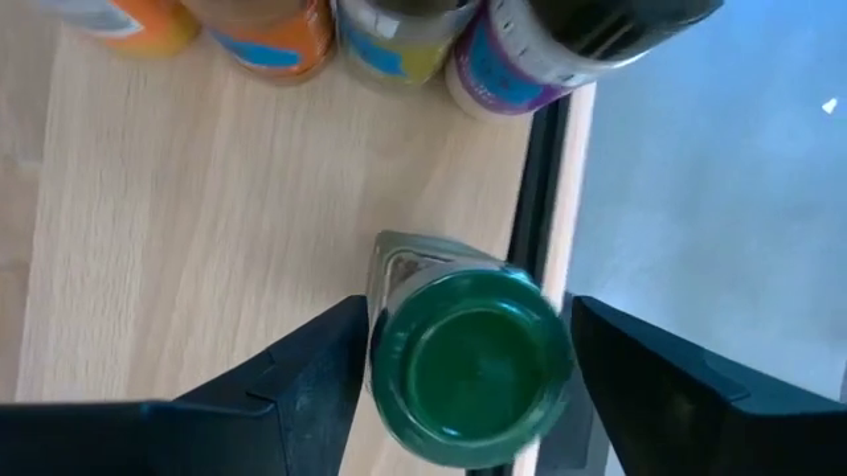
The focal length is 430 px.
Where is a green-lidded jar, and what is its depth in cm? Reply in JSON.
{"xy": [466, 366], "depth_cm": 8.8}
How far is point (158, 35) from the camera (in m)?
0.153
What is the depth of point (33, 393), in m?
0.174
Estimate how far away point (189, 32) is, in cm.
16.5
